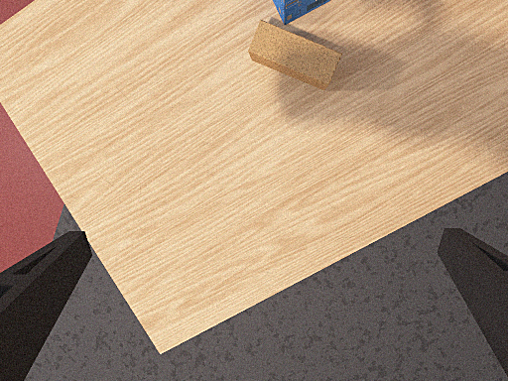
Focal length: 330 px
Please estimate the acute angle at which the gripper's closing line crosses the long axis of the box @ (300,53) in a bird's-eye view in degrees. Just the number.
23

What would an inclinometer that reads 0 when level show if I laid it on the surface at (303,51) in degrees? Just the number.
0

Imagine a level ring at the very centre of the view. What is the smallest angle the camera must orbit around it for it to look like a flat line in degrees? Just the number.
79

